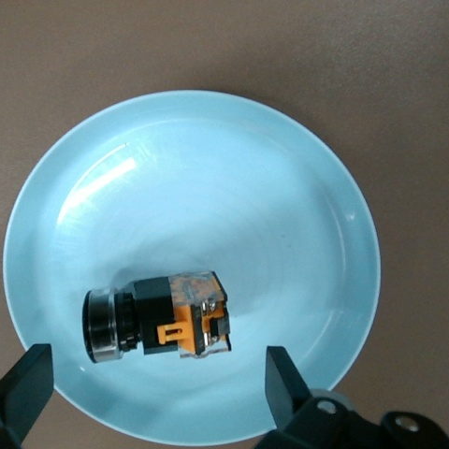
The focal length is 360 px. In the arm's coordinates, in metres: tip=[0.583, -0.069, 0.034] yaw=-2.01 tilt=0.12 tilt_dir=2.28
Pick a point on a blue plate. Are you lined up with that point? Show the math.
Blue plate: pixel (194, 263)
Going straight down, the gripper lands at: (160, 358)
Error right in the picture: about 0.016 m
Error up in the picture: about 0.037 m
Picture right, in the arm's axes = (cos(yaw), sin(yaw)) = (cos(-2.01), sin(-2.01)) = (-0.425, -0.905)
Picture up, in the arm's axes = (-sin(yaw), cos(yaw)) = (0.905, -0.425)
Move = error right * picture right + error up * picture up = 0.016 * (-0.425, -0.905) + 0.037 * (0.905, -0.425) = (0.027, -0.030) m
New position = tip + move = (0.583, -0.069) + (0.027, -0.030) = (0.610, -0.099) m
Distance to move = sqrt(0.027^2 + (-0.030)^2) = 0.040 m
Lined up (within 0.02 m)? 0.040 >= 0.02, so no
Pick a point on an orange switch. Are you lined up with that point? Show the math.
Orange switch: pixel (159, 316)
Going straight down, the gripper lands at: (160, 358)
Error right in the picture: about 0.001 m
Error up in the picture: about 0.024 m
Picture right, in the arm's axes = (cos(yaw), sin(yaw)) = (cos(-2.01), sin(-2.01)) = (-0.425, -0.905)
Picture up, in the arm's axes = (-sin(yaw), cos(yaw)) = (0.905, -0.425)
Move = error right * picture right + error up * picture up = 0.001 * (-0.425, -0.905) + 0.024 * (0.905, -0.425) = (0.021, -0.011) m
New position = tip + move = (0.583, -0.069) + (0.021, -0.011) = (0.604, -0.080) m
Distance to move = sqrt(0.021^2 + (-0.011)^2) = 0.024 m
Lined up (within 0.02 m)? 0.024 >= 0.02, so no
